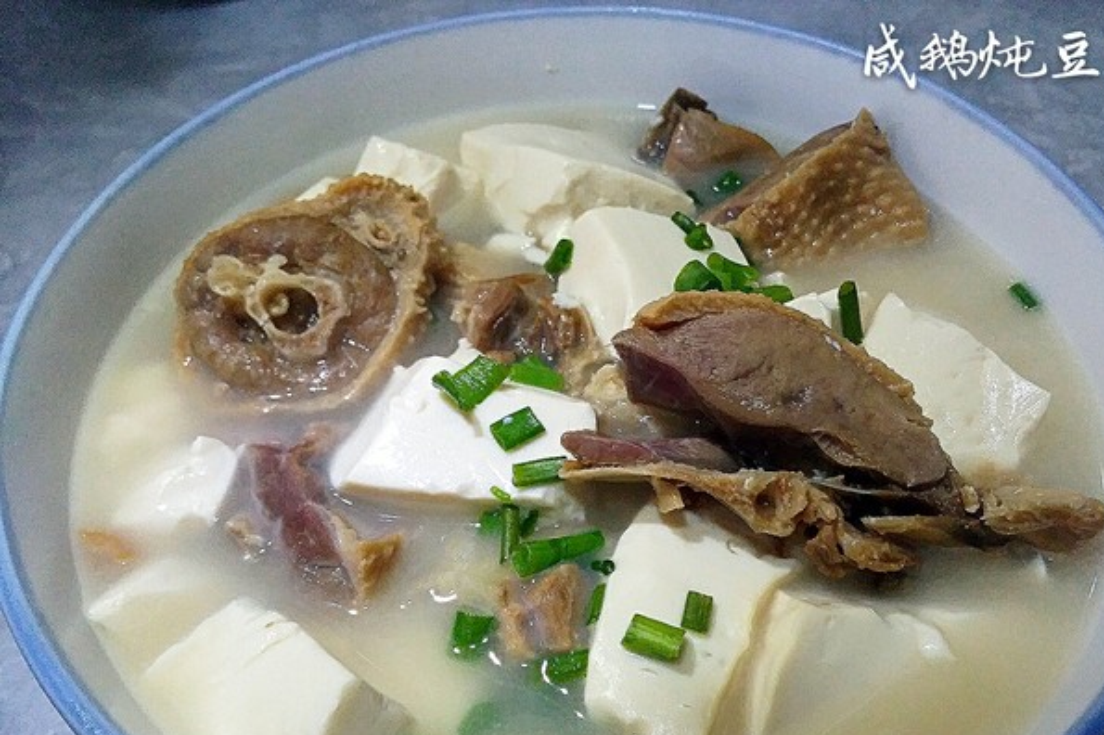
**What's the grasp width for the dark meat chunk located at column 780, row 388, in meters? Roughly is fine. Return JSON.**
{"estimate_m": 0.02}

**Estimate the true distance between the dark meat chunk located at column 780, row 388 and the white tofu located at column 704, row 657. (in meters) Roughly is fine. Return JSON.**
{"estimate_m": 0.04}

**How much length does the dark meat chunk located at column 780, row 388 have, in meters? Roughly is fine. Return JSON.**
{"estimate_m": 0.05}

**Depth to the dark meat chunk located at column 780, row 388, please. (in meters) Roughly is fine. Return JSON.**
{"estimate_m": 0.26}

